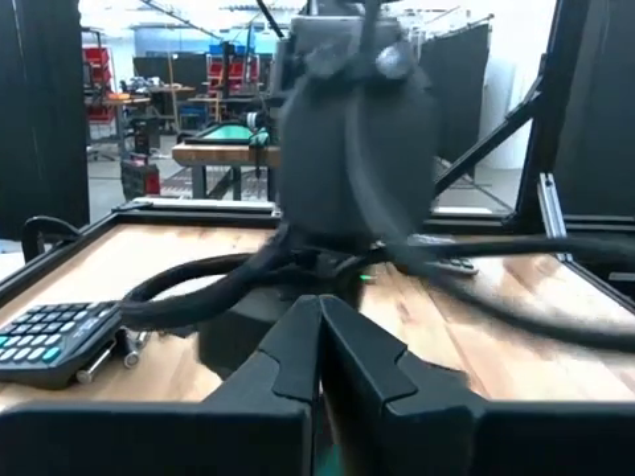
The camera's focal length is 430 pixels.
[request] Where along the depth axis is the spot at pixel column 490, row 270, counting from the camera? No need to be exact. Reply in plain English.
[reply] 62 cm or so.
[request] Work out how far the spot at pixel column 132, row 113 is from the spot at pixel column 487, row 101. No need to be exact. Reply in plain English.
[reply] Close to 395 cm.
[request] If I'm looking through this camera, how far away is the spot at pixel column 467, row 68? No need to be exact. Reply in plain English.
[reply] That's 487 cm.
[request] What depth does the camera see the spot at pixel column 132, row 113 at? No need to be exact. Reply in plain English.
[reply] Roughly 456 cm.
